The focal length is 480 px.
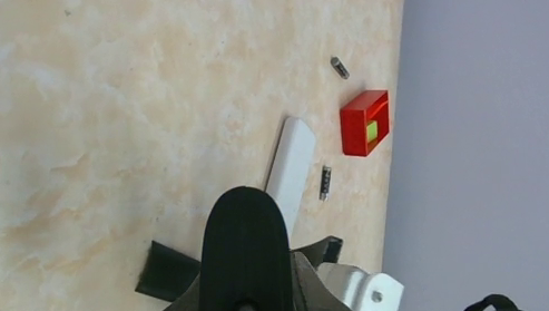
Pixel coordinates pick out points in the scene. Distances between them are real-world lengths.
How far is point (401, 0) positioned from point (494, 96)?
0.22 metres

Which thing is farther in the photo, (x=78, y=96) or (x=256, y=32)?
(x=256, y=32)

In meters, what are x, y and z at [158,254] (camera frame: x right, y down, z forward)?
(-0.088, 0.076, 0.359)

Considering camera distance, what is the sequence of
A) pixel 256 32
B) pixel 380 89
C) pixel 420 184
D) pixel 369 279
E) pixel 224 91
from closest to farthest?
pixel 369 279, pixel 224 91, pixel 256 32, pixel 380 89, pixel 420 184

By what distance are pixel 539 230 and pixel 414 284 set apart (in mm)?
230

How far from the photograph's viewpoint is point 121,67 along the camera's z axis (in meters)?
0.33

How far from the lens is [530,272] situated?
0.78 meters

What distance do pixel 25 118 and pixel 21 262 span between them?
0.270 ft

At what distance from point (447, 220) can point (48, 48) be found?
0.74 m

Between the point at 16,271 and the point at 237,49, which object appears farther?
the point at 237,49

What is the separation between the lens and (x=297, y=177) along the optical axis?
513 mm

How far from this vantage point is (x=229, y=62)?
429mm

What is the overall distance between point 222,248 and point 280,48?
442mm

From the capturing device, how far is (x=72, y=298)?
0.30 metres

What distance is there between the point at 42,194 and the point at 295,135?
0.28 meters

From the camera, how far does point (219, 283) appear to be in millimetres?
74

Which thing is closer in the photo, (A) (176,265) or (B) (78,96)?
(B) (78,96)

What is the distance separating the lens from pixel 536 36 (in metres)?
0.79

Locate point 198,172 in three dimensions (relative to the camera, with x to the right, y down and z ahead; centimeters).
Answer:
(-6.3, 1.4, 40.0)

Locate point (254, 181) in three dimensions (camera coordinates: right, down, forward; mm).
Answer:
(-20, 26, 473)

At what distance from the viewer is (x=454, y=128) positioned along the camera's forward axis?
0.84 meters

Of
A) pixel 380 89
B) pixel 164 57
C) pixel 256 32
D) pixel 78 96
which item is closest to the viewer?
pixel 78 96

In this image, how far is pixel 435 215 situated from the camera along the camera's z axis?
859mm
